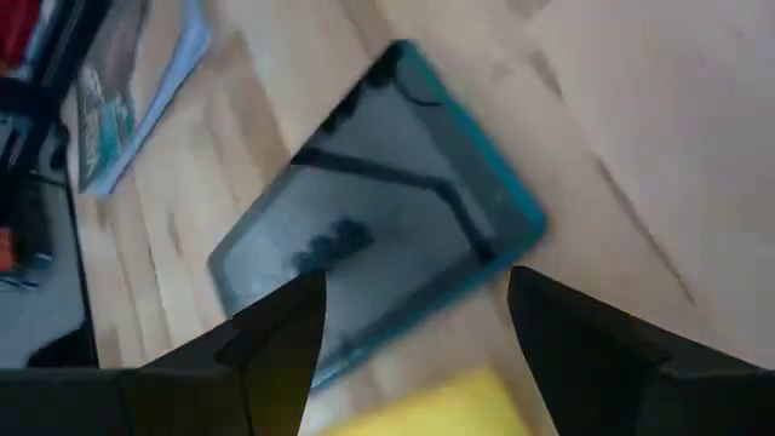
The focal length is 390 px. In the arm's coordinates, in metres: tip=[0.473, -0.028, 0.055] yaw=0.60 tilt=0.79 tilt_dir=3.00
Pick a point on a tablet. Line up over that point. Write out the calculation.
Tablet: at (377, 230)
Spot straight below the gripper: (494, 286)
Gap right in the image ≈ -0.052 m
Gap up in the image ≈ 0.025 m
Image right, in the arm's axes = (cos(yaw), sin(yaw)) = (cos(0.60), sin(0.60)) = (0.825, 0.565)
Image up, in the arm's axes = (-sin(yaw), cos(yaw)) = (-0.565, 0.825)
Move = gap right * image right + gap up * image up = -0.052 * (0.825, 0.565) + 0.025 * (-0.565, 0.825) = (-0.057, -0.009) m
New position = tip + move = (0.473, -0.028) + (-0.057, -0.009) = (0.416, -0.037) m
Distance to move = sqrt((-0.057)^2 + (-0.009)^2) = 0.058 m
Lined up before moving (within 0.02 m)? 0.058 >= 0.02, so no
